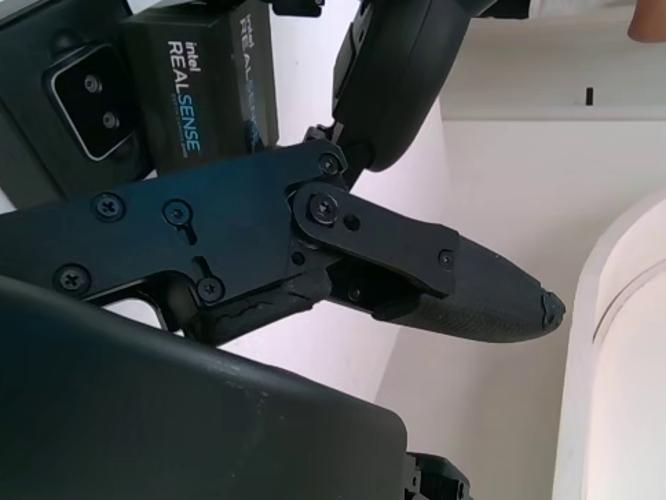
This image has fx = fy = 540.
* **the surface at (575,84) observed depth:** 130.8 cm
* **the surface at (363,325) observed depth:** 77.4 cm
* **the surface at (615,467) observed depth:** 62.6 cm
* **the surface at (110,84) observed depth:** 26.7 cm
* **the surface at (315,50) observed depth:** 53.5 cm
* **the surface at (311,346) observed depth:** 61.5 cm
